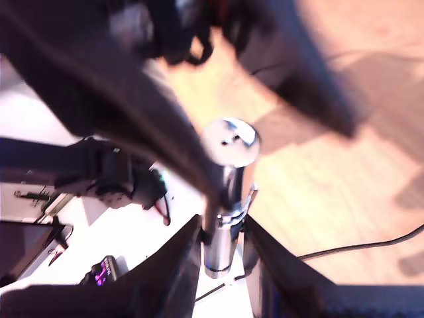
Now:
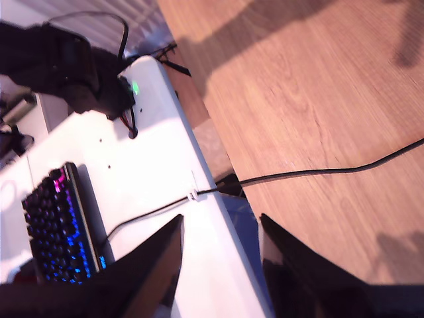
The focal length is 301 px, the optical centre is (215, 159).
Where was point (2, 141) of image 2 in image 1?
[45, 232]
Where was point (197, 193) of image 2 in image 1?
[234, 279]
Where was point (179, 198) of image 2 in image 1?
[218, 285]
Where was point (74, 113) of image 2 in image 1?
[111, 208]
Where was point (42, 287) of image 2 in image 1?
on the gripper
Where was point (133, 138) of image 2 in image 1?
[168, 224]
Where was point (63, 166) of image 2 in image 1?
[104, 260]
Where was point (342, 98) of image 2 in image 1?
[364, 172]
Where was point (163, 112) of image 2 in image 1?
[194, 197]
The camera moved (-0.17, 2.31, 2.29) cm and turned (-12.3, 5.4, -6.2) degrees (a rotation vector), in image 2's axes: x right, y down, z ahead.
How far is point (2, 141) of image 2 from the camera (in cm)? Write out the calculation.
Match in image 1: (45, 232)
Lens distortion: small
With the camera's turn undone = (45, 232) rotated by (12.3, -5.4, 6.2) degrees = (6, 148)
Parallax in y = 148 - 141 = 7 px, too small to triangulate
Estimated depth ≈ 115.7 cm
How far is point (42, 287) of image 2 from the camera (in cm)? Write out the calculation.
Match in image 1: it moves with the camera, so can't triangulate
Estimated depth ≈ 5.7 cm
